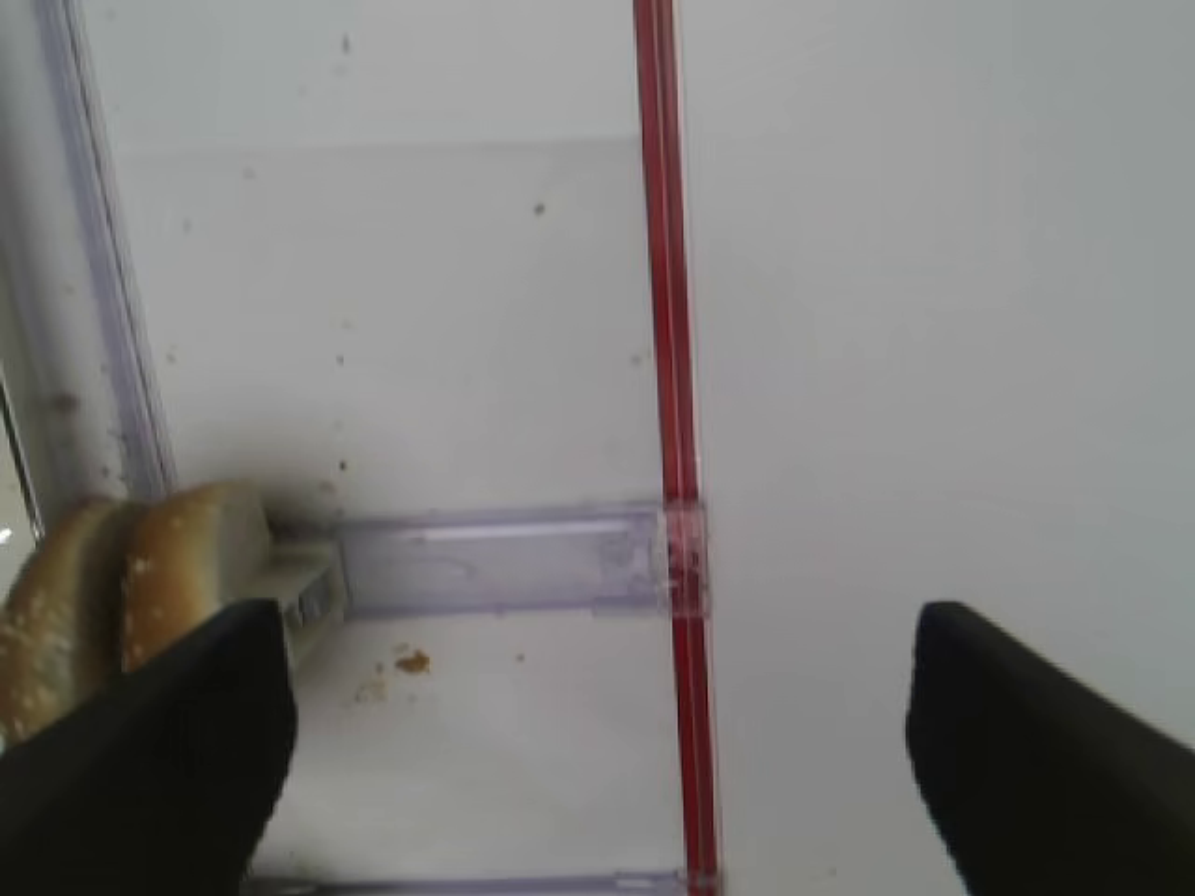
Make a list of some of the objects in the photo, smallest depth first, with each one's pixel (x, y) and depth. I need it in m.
bread roll: [60, 620], 0.201 m
bread roll: [193, 555], 0.212 m

